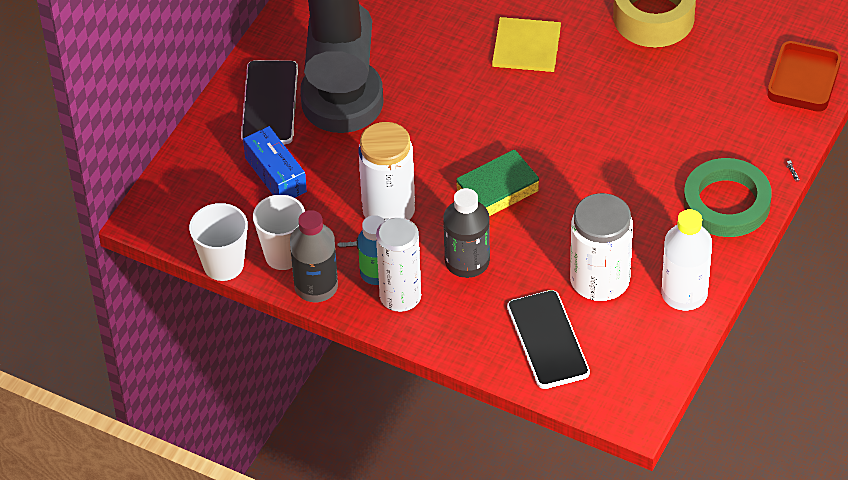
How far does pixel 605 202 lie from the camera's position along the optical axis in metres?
3.655

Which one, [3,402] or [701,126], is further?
[701,126]

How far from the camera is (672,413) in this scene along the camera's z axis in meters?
3.619

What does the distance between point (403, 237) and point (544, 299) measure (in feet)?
0.708

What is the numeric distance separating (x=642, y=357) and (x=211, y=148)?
25.94 inches

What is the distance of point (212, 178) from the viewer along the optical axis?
12.691 ft

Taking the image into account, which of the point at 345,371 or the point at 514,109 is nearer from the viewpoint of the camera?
the point at 514,109

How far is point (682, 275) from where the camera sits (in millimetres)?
3660

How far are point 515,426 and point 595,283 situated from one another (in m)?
1.054

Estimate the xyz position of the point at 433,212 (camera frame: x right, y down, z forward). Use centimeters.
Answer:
(1.2, -3.6, 382.4)

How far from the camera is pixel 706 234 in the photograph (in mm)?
3641

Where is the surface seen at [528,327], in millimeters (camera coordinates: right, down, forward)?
(132, 110, 3695)

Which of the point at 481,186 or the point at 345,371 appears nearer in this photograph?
the point at 481,186

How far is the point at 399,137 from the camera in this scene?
12.194ft

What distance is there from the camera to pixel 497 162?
3837 mm

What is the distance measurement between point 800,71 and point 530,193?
42.2cm

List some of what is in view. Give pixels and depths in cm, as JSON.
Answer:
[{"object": "jar", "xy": [386, 171], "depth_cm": 371.0}, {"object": "cup", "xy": [220, 240], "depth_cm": 377.9}]

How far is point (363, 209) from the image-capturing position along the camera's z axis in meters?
3.807
